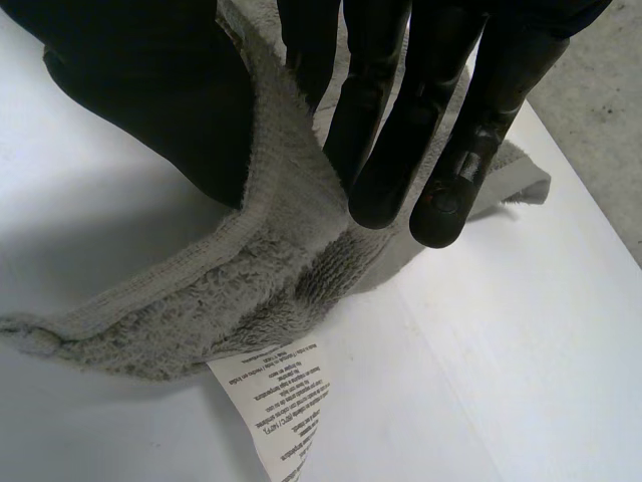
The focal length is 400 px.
Query: how much deeper in the frame is the surface at x=587, y=416 than the surface at x=177, y=183
Give it in centimetres. Roughly is fine.
Result: 11
Query: I'd like the distance from the camera to the surface at x=358, y=391. Give it in centimetres. Roughly is fine.
Result: 17
Query: Estimate how far from the lens the surface at x=473, y=416 is. Give it in centimetres. Roughly is fine.
Result: 21
Query: The surface at x=352, y=127 closer than the surface at x=410, y=441?
Result: Yes
Query: Quick one: depth of the surface at x=346, y=298? Give it in centimetres. Roughly is fine.
Result: 19
Query: Estimate the real-world distance between the surface at x=410, y=441 and the surface at x=473, y=416. Give it in centimetres. Roughly is fine.
Result: 5
Query: In three-dimensional space, how far apart are the surface at x=352, y=127 and the surface at x=358, y=391? Give it in centimetres. Roughly is fine.
Result: 11
